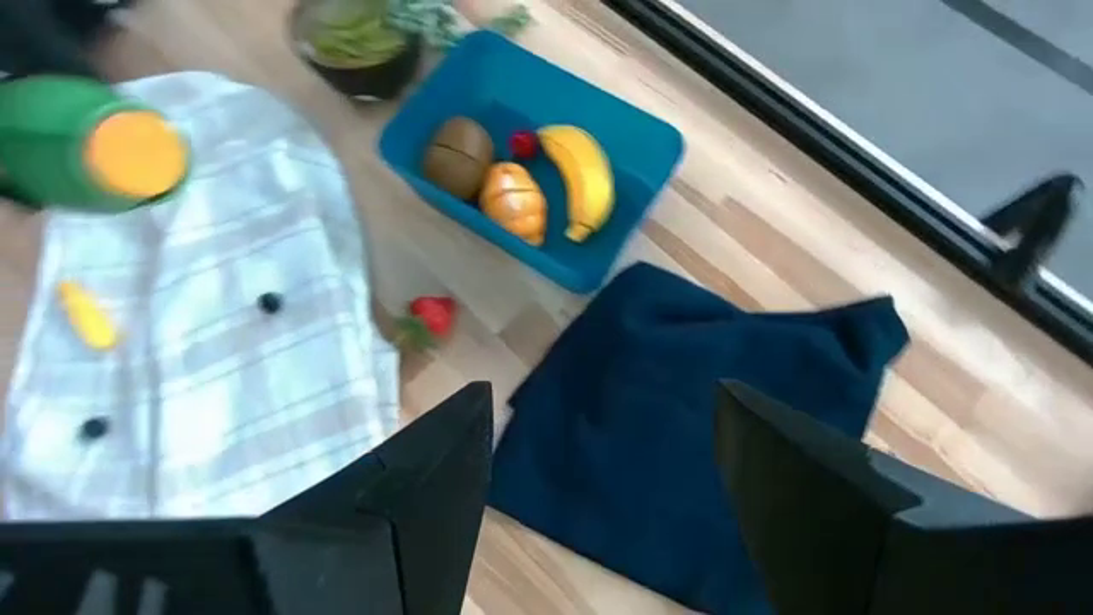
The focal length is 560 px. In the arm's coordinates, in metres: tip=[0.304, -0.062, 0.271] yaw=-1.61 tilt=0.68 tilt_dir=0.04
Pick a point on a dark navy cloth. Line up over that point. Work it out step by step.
Dark navy cloth: pixel (605, 470)
Spot straight below the gripper: (602, 464)
Error right in the picture: about 0.002 m
Error up in the picture: about -0.004 m
Picture right, in the arm's axes = (cos(yaw), sin(yaw)) = (cos(-1.61), sin(-1.61)) = (-0.039, -0.999)
Picture up, in the arm's axes = (-sin(yaw), cos(yaw)) = (0.999, -0.039)
Move = error right * picture right + error up * picture up = 0.002 * (-0.039, -0.999) + (-0.004) * (0.999, -0.039) = (-0.004, -0.002) m
Target = tip + move = (0.304, -0.062) + (-0.004, -0.002) = (0.300, -0.064) m
Length of the move = sqrt((-0.004)^2 + (-0.002)^2) = 0.004 m
Lined up before the move (within 0.02 m)? 0.004 < 0.02, so yes
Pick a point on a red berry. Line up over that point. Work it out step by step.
Red berry: pixel (521, 142)
Spot straight below the gripper: (602, 464)
Error right in the picture: about -0.056 m
Error up in the picture: about 0.241 m
Picture right, in the arm's axes = (cos(yaw), sin(yaw)) = (cos(-1.61), sin(-1.61)) = (-0.039, -0.999)
Picture up, in the arm's axes = (-sin(yaw), cos(yaw)) = (0.999, -0.039)
Move = error right * picture right + error up * picture up = -0.056 * (-0.039, -0.999) + 0.241 * (0.999, -0.039) = (0.243, 0.047) m
Target = tip + move = (0.304, -0.062) + (0.243, 0.047) = (0.547, -0.015) m
Length of the move = sqrt(0.243^2 + 0.047^2) = 0.248 m
Lined up before the move (within 0.02 m)? 0.248 >= 0.02, so no
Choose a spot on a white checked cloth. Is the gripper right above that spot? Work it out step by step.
White checked cloth: pixel (245, 395)
Spot straight below the gripper: (602, 464)
Error right in the picture: about -0.245 m
Error up in the picture: about 0.045 m
Picture right, in the arm's axes = (cos(yaw), sin(yaw)) = (cos(-1.61), sin(-1.61)) = (-0.039, -0.999)
Picture up, in the arm's axes = (-sin(yaw), cos(yaw)) = (0.999, -0.039)
Move = error right * picture right + error up * picture up = -0.245 * (-0.039, -0.999) + 0.045 * (0.999, -0.039) = (0.055, 0.243) m
Target = tip + move = (0.304, -0.062) + (0.055, 0.243) = (0.359, 0.181) m
Length of the move = sqrt(0.055^2 + 0.243^2) = 0.249 m
Lined up (within 0.02 m)? 0.249 >= 0.02, so no
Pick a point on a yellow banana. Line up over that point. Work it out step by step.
Yellow banana: pixel (571, 146)
Spot straight below the gripper: (602, 464)
Error right in the picture: about -0.018 m
Error up in the picture: about 0.228 m
Picture right, in the arm's axes = (cos(yaw), sin(yaw)) = (cos(-1.61), sin(-1.61)) = (-0.039, -0.999)
Picture up, in the arm's axes = (-sin(yaw), cos(yaw)) = (0.999, -0.039)
Move = error right * picture right + error up * picture up = -0.018 * (-0.039, -0.999) + 0.228 * (0.999, -0.039) = (0.228, 0.009) m
Target = tip + move = (0.304, -0.062) + (0.228, 0.009) = (0.532, -0.053) m
Length of the move = sqrt(0.228^2 + 0.009^2) = 0.228 m
Lined up before the move (within 0.02 m)? 0.228 >= 0.02, so no
